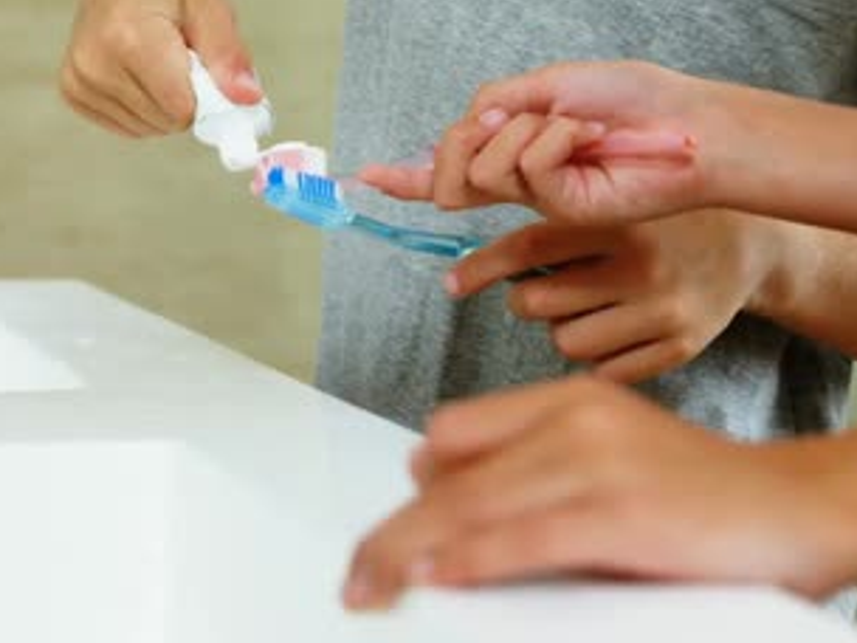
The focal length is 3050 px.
**Question:** Tell me the distance from the camera to the toothbrush @ <339, 215>.
Options: 1.931 meters | 0.657 meters | 1.127 meters | 3.310 meters
**Answer:** 1.127 meters

